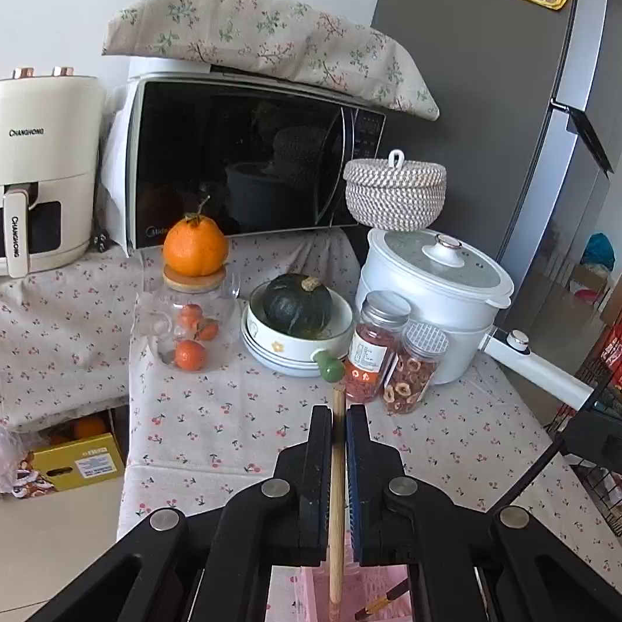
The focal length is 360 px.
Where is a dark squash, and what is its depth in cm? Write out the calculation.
Pixel: (298, 322)
Edge pixels: (262, 297), (331, 312)
Apparent span = √((331 − 262)² + (312 − 297)²) = 71 px
Actual span ≈ 9.7 cm
Distance = focal length × actual span / apparent span = 360 × 9.7 / 71 = 49.2 cm
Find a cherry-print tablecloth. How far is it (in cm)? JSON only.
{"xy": [233, 421], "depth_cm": 41.0}
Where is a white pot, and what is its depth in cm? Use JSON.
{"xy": [432, 305], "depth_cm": 45.4}
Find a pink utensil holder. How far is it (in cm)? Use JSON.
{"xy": [315, 608], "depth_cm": 17.8}
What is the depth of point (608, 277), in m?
2.170
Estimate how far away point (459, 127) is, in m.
0.679
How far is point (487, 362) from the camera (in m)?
0.645
